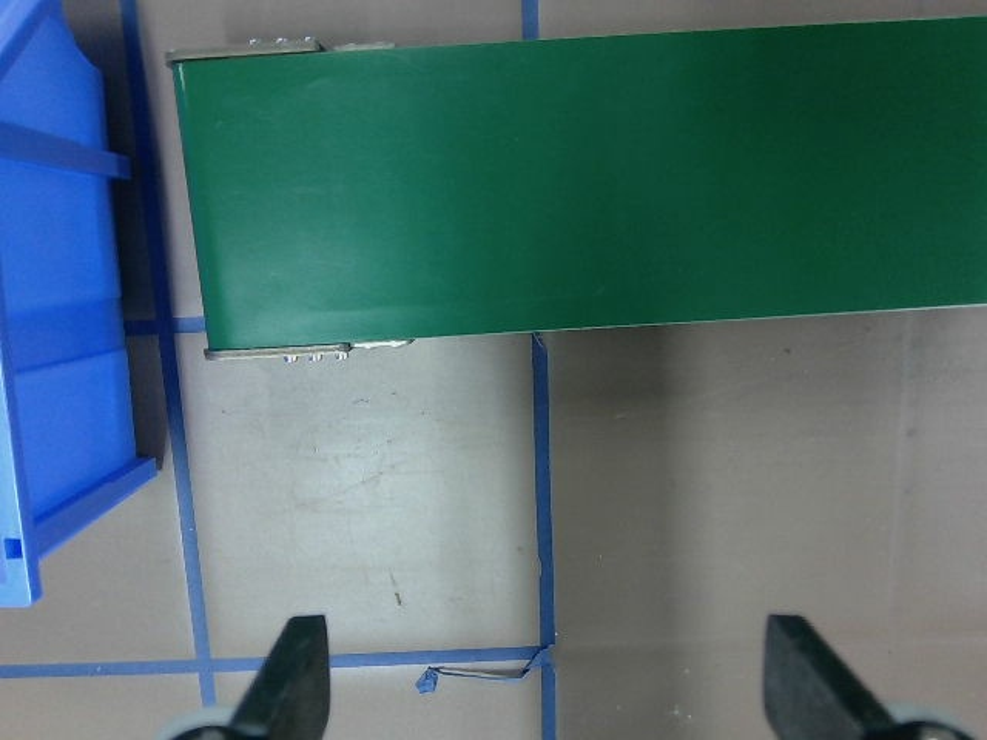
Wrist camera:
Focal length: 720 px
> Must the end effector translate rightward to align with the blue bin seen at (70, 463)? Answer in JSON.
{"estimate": false}
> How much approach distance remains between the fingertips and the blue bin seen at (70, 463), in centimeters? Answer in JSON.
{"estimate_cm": 22.9}
